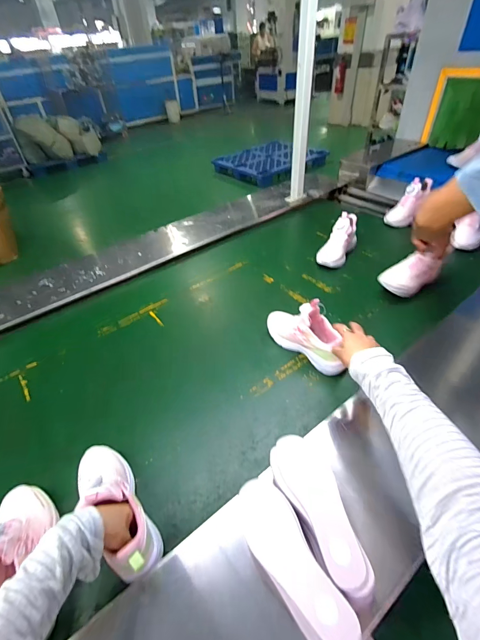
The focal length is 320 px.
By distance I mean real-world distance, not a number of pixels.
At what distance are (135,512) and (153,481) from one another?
11.8 cm

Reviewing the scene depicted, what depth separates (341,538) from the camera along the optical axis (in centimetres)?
44.0

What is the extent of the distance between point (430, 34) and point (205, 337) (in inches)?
66.27

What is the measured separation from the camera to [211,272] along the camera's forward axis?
1090 millimetres

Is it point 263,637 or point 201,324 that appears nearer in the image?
point 263,637

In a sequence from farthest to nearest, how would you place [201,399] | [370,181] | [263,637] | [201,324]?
[370,181]
[201,324]
[201,399]
[263,637]

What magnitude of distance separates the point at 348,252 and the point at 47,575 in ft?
3.63

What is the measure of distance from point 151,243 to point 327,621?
3.843 feet

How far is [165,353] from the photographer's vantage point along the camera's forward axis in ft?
2.77

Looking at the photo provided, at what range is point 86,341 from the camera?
0.85 metres

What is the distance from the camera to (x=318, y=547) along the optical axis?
17.05 inches

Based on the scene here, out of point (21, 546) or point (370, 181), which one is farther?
point (370, 181)

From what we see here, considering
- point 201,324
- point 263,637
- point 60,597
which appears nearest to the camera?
point 60,597

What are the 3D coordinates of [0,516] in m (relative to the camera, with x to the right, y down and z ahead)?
(-0.399, 0.327, 0.509)

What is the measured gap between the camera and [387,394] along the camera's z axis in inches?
18.44

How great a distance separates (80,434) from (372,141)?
7.356 feet

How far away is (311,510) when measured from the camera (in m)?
0.47

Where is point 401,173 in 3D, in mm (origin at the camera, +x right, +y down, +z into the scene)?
(732, -669, 1471)

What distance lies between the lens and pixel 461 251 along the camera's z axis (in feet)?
3.73

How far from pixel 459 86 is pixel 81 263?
1749 millimetres

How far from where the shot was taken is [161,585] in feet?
1.45

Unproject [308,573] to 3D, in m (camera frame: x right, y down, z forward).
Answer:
(0.089, 0.334, 0.415)

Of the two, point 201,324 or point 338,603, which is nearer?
point 338,603
